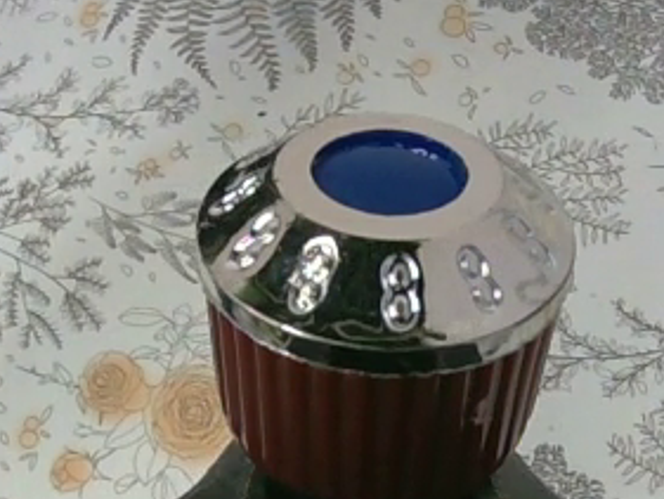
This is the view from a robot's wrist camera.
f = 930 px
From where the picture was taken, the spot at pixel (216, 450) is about 36.9 centimetres away.
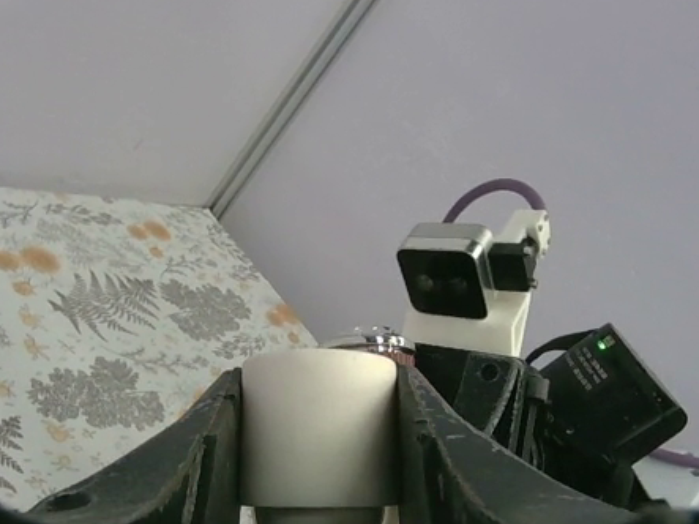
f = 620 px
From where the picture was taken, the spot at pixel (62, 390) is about 53.7 centimetres away.
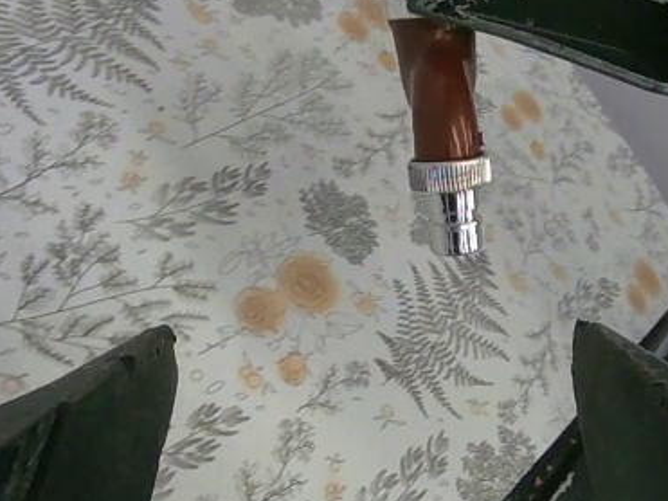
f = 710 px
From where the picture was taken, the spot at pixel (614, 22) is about 19.3 centimetres away.
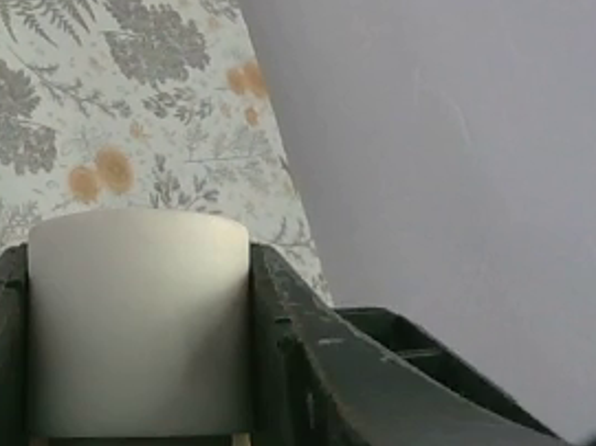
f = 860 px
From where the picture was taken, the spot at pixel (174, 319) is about 12.3 centimetres away.
